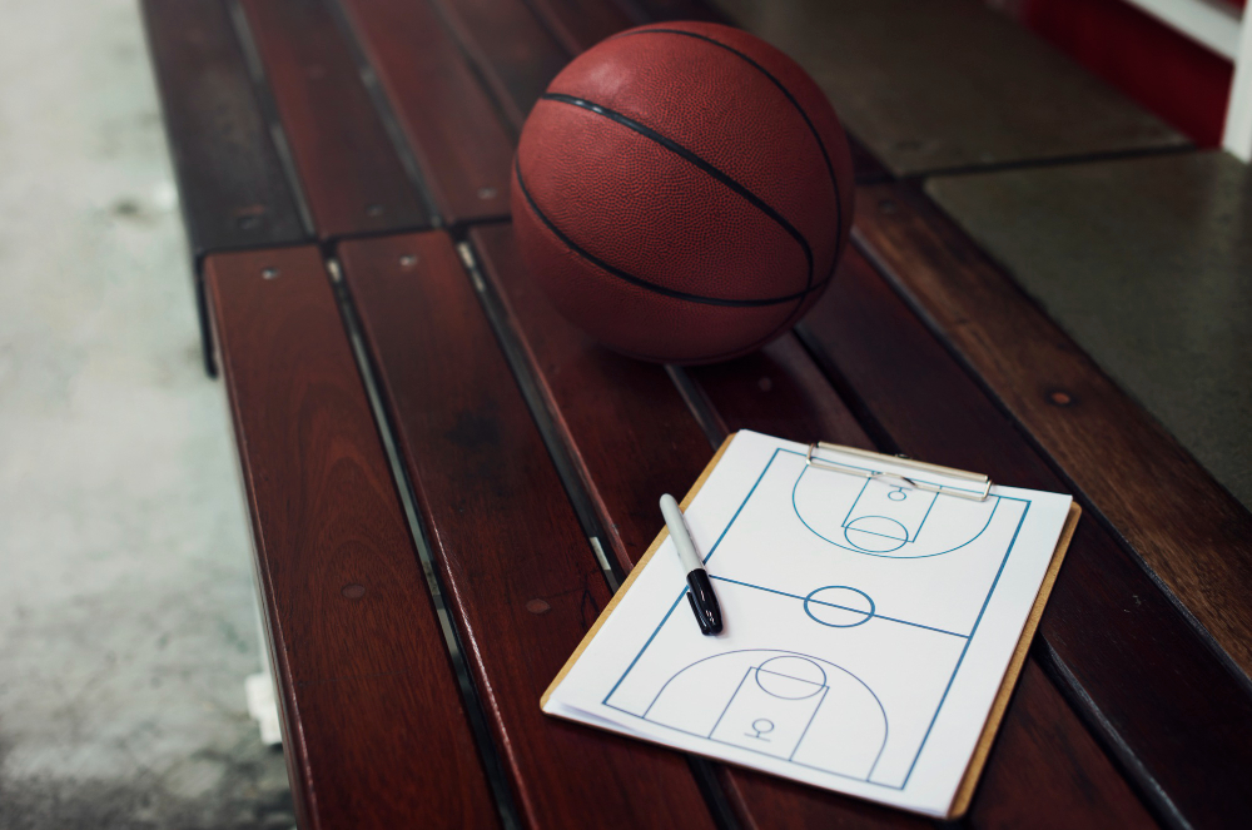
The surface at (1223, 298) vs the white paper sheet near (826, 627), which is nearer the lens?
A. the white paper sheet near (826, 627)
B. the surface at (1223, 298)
A.
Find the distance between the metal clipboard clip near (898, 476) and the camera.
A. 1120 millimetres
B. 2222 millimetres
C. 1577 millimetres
A.
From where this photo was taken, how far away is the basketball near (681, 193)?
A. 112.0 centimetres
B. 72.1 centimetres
A.
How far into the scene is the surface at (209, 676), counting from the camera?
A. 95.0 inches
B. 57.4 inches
B.
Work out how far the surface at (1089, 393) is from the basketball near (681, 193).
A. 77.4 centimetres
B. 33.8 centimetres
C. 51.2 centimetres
B.
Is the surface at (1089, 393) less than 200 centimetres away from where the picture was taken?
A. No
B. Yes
B.
